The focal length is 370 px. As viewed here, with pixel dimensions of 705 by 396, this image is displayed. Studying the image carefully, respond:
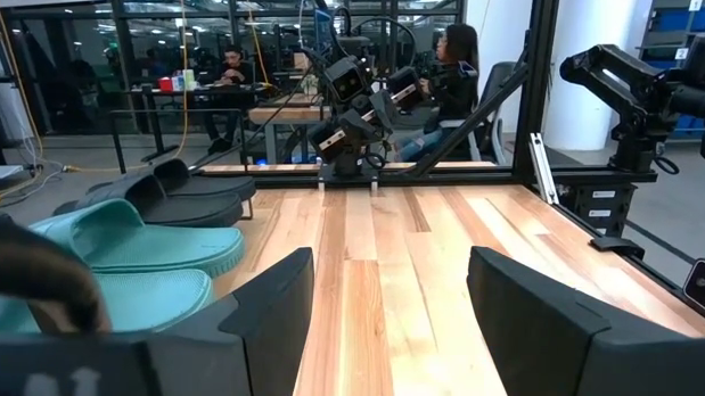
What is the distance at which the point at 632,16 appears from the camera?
3.830m

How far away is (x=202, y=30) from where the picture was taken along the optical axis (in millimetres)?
4071

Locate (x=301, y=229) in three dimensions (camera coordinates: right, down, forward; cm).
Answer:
(-8.0, 4.9, 58.4)

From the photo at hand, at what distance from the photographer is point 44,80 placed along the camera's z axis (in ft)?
14.246

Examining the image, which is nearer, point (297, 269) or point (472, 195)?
point (297, 269)

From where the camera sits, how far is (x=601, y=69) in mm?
751

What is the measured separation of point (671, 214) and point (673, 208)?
169 mm

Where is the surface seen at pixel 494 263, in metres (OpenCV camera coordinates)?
(0.035, 0.016, 0.089)

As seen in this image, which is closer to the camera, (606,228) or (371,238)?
(371,238)

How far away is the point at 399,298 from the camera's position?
41.1 cm

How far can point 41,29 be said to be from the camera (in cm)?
421.2

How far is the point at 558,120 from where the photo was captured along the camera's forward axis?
4.422 meters

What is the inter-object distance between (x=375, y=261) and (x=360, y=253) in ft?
0.096

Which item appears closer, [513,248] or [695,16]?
[513,248]

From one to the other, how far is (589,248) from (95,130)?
5346 millimetres

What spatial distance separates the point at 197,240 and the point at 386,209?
0.345 metres

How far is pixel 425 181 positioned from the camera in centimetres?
77.6

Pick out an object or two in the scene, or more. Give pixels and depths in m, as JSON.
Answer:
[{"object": "teal slides", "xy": [128, 258], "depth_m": 0.358}]
